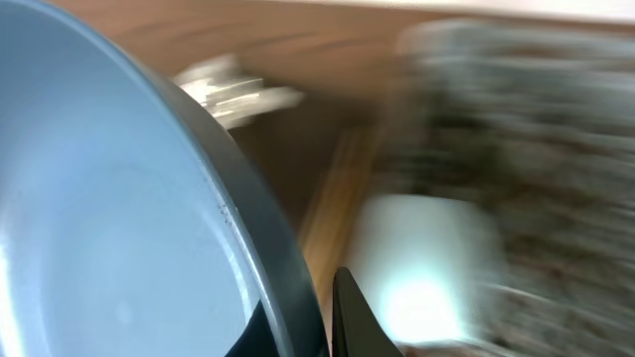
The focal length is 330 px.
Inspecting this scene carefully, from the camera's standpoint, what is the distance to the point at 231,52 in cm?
47.4

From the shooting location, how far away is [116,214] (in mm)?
133

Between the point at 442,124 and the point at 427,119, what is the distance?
1.8 cm

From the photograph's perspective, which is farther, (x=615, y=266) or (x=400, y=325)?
(x=615, y=266)

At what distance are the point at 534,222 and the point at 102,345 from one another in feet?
1.144

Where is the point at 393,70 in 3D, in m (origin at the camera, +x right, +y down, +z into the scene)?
(0.095, -0.135, 0.412)

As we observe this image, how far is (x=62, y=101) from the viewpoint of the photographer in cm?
12.0

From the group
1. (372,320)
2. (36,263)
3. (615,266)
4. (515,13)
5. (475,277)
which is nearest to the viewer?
(372,320)

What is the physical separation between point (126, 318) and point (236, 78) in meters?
0.335

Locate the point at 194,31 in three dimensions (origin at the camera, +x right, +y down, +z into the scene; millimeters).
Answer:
(-190, -226, 503)

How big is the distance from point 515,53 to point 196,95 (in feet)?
1.176

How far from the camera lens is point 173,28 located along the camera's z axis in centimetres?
51.4

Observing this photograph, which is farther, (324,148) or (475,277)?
(324,148)

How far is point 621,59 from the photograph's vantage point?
281mm

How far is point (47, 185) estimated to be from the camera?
0.450 feet

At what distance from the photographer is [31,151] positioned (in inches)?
5.24

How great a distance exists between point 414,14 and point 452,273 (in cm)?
36.2

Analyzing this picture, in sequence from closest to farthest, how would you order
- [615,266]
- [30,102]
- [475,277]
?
[30,102], [475,277], [615,266]

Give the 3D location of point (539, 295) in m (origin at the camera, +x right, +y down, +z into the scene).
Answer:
(0.198, 0.105, 0.293)

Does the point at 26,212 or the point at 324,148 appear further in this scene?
the point at 324,148

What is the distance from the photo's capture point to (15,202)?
142 millimetres

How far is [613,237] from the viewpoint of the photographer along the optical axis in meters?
0.296

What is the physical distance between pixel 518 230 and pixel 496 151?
8.4cm
